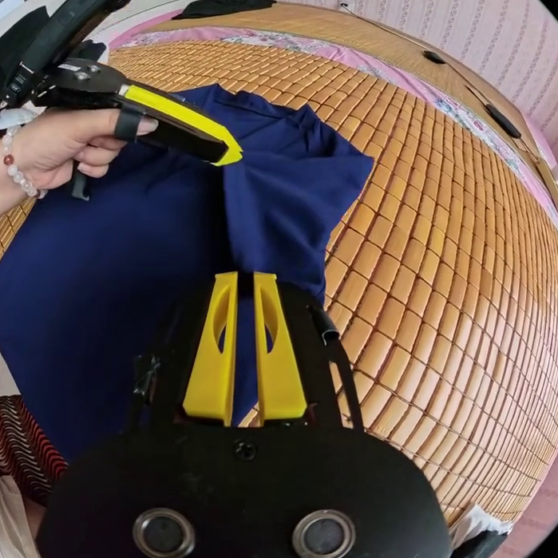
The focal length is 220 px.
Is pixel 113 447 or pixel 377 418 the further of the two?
pixel 377 418

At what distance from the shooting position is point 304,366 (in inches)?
2.83

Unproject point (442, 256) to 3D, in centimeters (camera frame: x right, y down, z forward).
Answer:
(19.9, -2.5, 23.3)

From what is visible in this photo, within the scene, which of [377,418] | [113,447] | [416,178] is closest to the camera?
[113,447]

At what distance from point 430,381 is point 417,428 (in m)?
0.048

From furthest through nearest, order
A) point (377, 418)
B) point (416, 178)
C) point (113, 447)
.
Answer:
point (416, 178), point (377, 418), point (113, 447)

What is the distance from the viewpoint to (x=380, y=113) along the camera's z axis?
1.007ft

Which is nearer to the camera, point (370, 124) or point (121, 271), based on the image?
point (121, 271)

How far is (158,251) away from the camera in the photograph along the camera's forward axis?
0.686 feet

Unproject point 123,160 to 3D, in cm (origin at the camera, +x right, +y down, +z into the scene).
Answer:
(-21.3, -16.9, 23.7)

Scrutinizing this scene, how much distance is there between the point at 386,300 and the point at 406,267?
0.048 m

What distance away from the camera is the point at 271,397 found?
0.062 meters

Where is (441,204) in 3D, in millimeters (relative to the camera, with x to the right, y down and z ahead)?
(227, -98, 256)

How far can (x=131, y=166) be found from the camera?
23.7 cm

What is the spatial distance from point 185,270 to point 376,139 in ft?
1.056

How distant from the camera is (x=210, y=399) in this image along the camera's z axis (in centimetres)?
5.9

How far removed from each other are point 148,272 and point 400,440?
0.305m

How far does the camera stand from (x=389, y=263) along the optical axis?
0.737 feet

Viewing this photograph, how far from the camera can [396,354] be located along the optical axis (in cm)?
19.6

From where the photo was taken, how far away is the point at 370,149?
27.4 cm

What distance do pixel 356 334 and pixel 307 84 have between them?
426 mm

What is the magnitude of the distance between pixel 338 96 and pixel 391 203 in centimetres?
23.9
